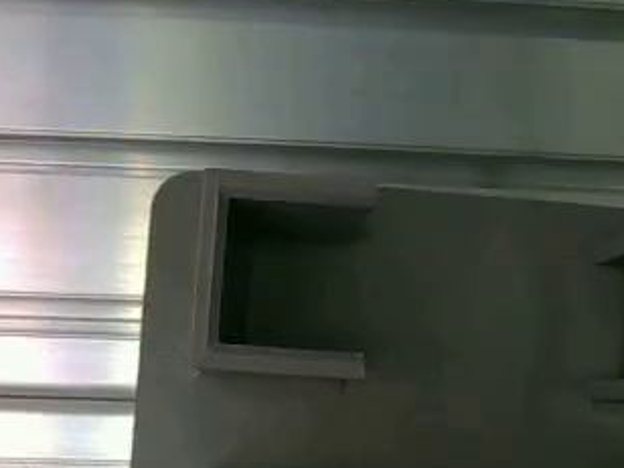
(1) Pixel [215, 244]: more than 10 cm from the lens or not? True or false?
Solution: true
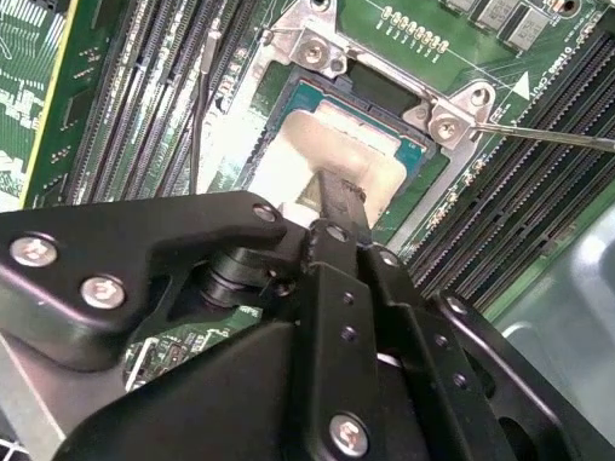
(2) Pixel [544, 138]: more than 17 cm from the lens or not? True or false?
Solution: false
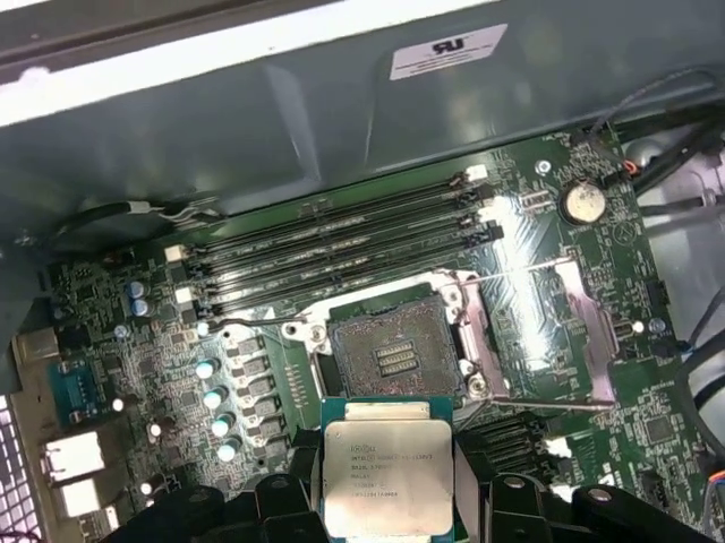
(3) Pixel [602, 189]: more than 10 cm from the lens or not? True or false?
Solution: true
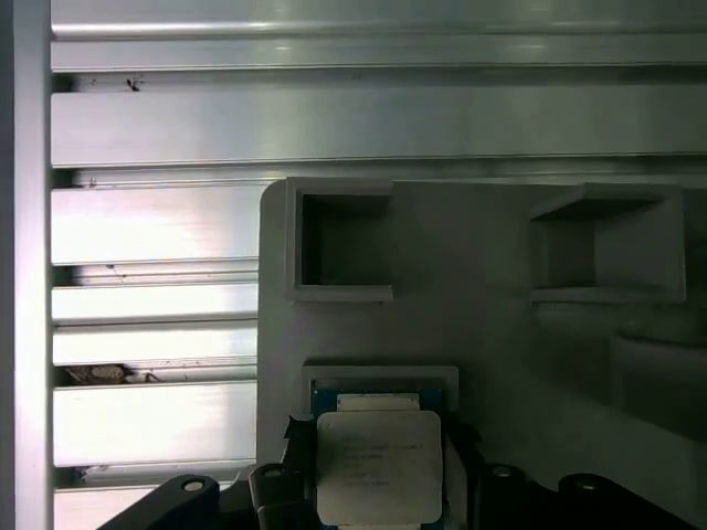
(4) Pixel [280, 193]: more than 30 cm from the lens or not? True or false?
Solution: false
